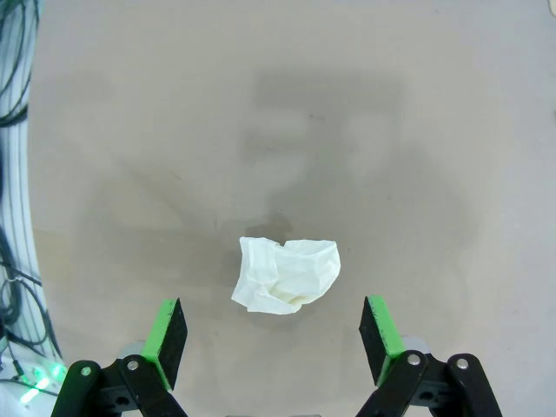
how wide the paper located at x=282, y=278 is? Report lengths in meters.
Roughly 0.050 meters.
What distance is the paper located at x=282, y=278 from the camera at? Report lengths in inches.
Roughly 6.0 inches.
